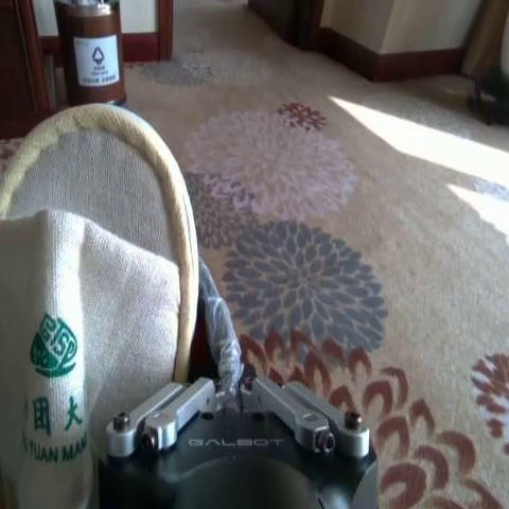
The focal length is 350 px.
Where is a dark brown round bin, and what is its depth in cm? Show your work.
Position in the image: (89, 25)
Endpoints: (62, 54), (122, 49)
Apparent size = sqrt((122 - 62)^2 + (54 - 49)^2) = 60 px
Physical size: about 19.8 cm
Distance from the camera = focal length * physical size / apparent size = 350 * 19.8 / 60 = 115.5 cm
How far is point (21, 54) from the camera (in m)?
1.009
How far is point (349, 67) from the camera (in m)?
1.761
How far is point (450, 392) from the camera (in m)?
0.630
